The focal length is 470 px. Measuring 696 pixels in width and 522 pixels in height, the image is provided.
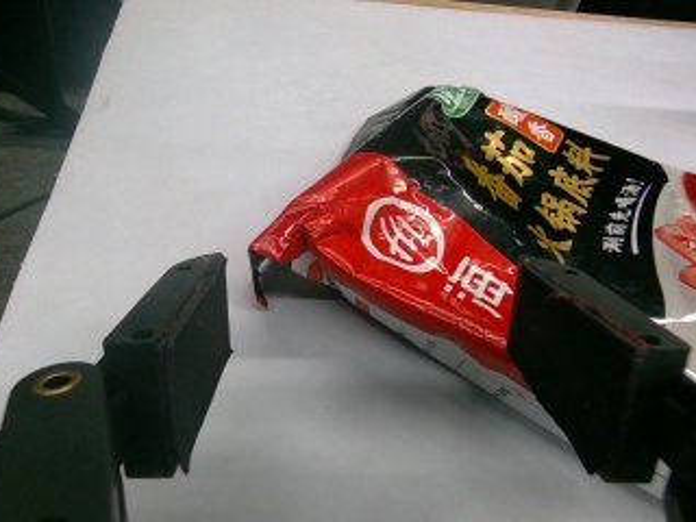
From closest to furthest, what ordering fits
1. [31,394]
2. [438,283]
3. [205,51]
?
[31,394] < [438,283] < [205,51]

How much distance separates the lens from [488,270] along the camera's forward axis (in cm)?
14.1

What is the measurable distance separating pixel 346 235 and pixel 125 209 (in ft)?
0.29

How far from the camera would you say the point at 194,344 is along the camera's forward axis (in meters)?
0.08

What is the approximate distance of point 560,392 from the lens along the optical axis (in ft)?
0.28

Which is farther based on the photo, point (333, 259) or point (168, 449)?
point (333, 259)

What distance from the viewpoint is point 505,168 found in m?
0.18

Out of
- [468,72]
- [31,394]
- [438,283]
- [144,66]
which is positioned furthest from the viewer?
[468,72]

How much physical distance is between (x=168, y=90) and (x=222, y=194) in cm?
8.7

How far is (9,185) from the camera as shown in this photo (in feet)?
3.35

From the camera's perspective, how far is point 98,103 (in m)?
0.21

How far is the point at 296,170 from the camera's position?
0.651 feet

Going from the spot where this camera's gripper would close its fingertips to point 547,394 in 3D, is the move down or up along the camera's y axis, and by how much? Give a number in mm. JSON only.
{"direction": "down", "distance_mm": 17}

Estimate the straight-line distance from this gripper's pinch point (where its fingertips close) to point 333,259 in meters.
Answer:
0.01

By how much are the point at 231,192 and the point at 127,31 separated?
162mm

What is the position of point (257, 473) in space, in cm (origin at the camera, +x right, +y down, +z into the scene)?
(-2.2, 5.1, 11.2)

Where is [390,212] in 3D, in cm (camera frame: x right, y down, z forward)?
(1.2, -1.5, 14.1)

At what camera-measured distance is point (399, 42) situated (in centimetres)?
31.2

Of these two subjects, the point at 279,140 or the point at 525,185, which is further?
the point at 279,140

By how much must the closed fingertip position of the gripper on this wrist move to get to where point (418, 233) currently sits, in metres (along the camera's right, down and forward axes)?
(0.017, -0.016, 0.026)

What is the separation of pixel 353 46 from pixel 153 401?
281 mm

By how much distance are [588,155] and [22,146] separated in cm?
130.6

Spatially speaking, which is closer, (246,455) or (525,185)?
(246,455)

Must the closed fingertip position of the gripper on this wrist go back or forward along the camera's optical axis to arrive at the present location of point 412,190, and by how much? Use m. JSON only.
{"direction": "forward", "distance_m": 0.034}

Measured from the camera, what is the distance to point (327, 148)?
0.21 metres

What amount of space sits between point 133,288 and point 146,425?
0.09 meters

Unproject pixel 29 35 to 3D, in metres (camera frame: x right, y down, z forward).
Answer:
(-0.731, -0.518, 1.040)
